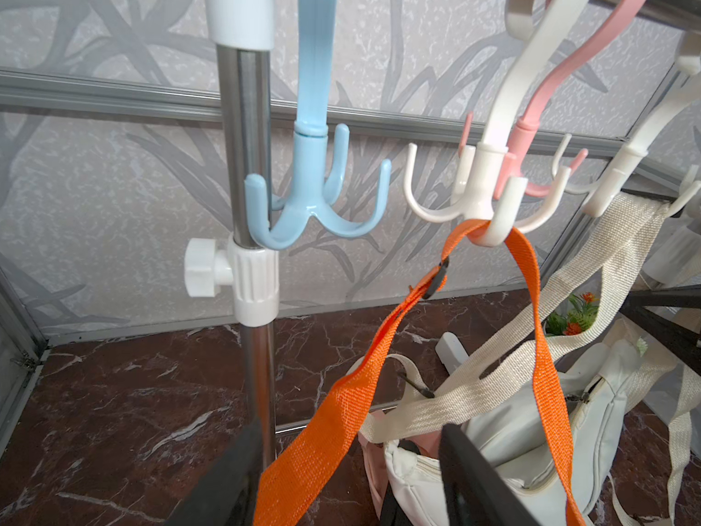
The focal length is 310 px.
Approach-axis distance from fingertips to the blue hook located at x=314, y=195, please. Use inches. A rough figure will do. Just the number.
3
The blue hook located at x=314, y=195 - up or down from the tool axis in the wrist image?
up
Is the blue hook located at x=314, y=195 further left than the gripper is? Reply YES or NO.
YES.
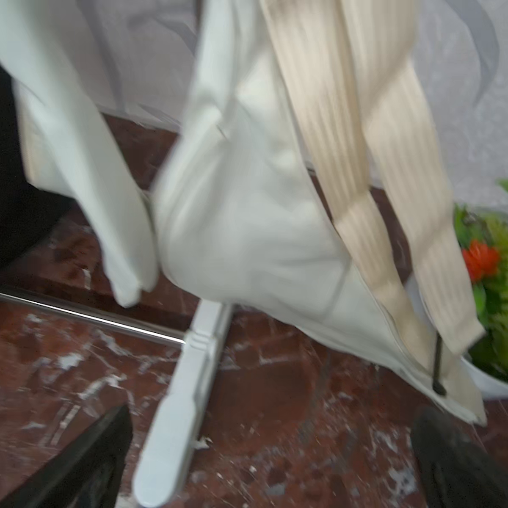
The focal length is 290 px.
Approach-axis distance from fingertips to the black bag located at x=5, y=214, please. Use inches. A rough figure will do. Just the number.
8
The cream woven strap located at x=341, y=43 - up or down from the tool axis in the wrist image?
up
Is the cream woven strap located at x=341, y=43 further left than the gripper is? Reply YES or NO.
NO.
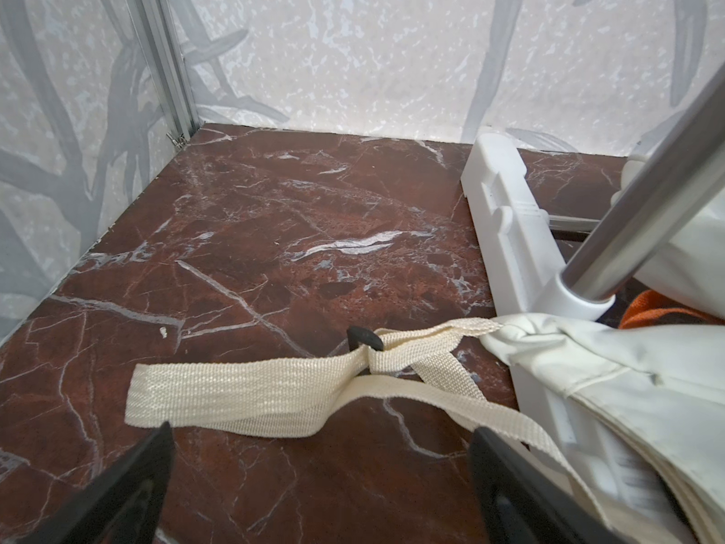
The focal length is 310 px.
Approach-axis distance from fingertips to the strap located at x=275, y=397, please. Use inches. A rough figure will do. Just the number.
2
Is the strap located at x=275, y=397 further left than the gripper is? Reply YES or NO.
YES.
